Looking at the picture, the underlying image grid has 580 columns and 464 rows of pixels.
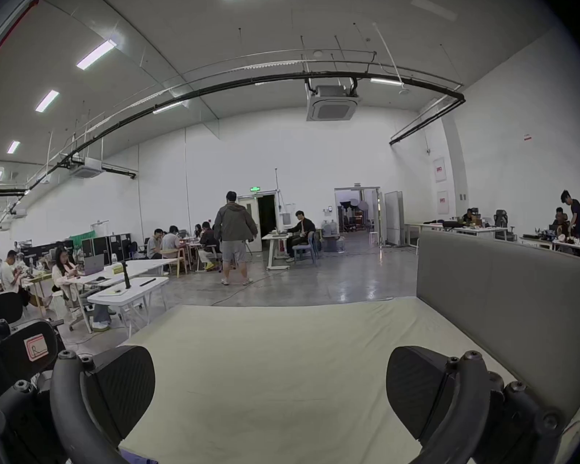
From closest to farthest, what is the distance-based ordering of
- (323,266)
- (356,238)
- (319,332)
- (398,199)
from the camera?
1. (319,332)
2. (323,266)
3. (398,199)
4. (356,238)

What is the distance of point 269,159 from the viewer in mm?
7167

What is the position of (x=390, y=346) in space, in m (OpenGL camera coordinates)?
(0.516, -0.553, -0.849)

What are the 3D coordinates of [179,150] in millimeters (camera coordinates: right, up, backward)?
(-4362, 3363, -7150)

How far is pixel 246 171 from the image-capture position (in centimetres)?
720.5

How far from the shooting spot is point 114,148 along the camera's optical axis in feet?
21.676

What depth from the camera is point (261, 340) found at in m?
1.031

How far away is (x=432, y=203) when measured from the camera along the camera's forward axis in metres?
7.069

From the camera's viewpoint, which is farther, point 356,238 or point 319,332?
point 356,238

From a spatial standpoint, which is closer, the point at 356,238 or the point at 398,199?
the point at 398,199

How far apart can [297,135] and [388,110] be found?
3986mm

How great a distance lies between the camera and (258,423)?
18.72 inches

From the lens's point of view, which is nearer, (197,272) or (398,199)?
(197,272)

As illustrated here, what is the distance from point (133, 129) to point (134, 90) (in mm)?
2753

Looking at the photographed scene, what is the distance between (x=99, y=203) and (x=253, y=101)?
8837 millimetres

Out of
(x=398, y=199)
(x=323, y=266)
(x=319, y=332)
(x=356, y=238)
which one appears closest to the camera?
(x=319, y=332)

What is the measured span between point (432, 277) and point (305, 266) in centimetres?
384.2

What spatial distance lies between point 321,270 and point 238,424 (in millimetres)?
4087

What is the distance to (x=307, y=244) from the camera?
17.035ft

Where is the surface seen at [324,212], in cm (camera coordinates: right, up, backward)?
(122.0, 68.6, -726.3)

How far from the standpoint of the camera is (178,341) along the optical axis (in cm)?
97.4

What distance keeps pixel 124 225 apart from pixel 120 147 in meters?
3.690

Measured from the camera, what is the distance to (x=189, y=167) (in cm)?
719.8
